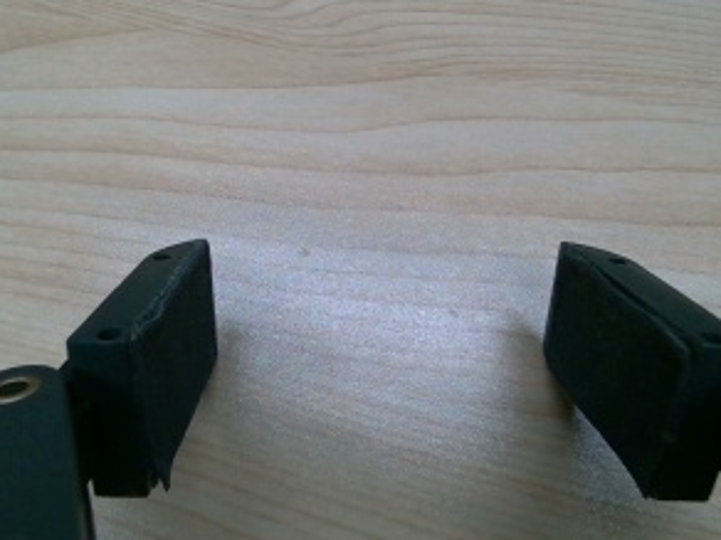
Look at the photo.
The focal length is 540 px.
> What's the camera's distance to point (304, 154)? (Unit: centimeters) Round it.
Looks like 13 cm.
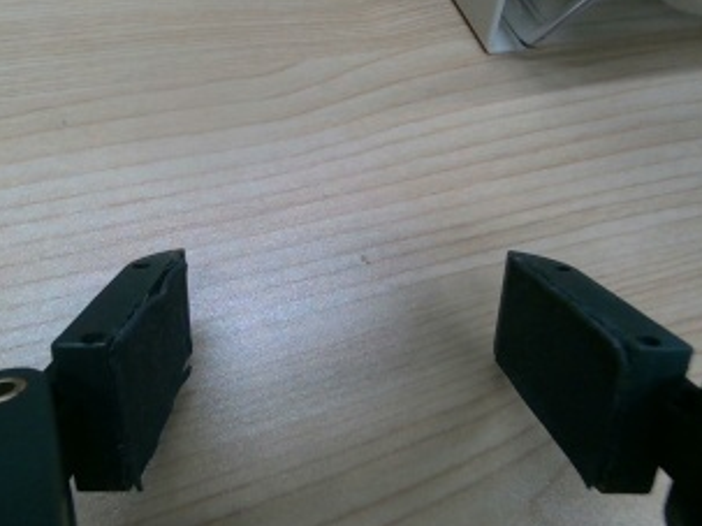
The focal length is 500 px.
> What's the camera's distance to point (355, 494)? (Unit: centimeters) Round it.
Looks like 10 cm.
